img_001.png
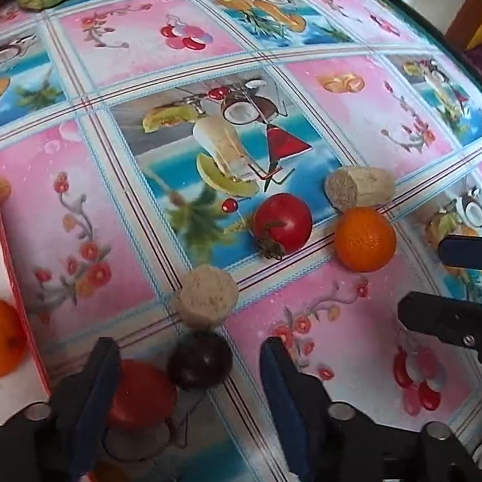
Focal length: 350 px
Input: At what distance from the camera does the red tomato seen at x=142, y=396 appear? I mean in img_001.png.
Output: It's roughly 12.5 centimeters from the lens.
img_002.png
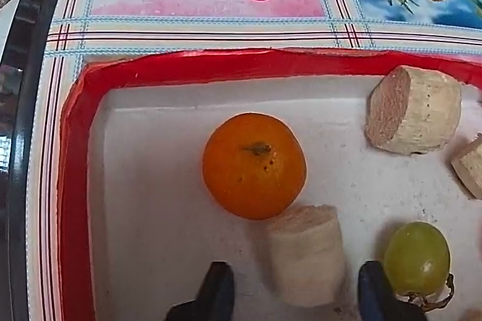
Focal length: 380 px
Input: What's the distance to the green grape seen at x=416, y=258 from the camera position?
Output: Depth: 12.6 centimeters.
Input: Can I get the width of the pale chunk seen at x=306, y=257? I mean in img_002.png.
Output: roughly 2.6 centimeters
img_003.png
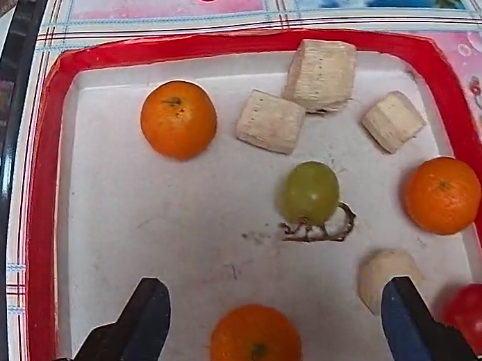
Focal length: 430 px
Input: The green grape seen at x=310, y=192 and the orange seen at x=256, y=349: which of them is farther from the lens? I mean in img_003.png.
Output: The green grape, I'd say.
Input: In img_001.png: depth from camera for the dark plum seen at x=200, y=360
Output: Looks like 13.1 centimeters.
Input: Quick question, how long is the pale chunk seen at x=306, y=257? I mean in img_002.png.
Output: Roughly 3.6 centimeters at its longest.
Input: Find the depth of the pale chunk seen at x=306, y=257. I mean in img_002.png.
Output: It's roughly 12.5 centimeters from the lens.
